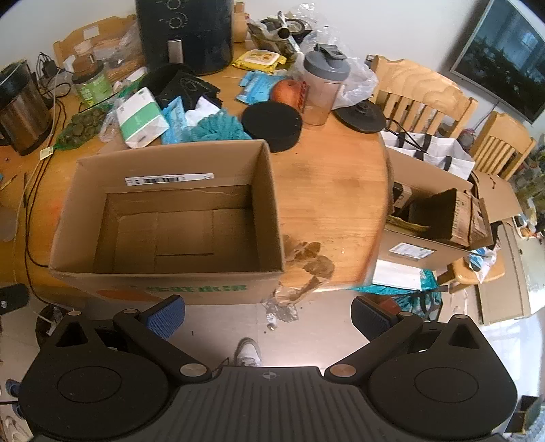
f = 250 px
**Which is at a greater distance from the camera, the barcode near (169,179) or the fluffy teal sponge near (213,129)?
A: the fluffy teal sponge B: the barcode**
A

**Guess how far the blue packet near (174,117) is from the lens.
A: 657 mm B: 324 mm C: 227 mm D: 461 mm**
D

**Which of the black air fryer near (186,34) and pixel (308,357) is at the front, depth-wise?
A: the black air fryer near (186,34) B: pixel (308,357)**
A

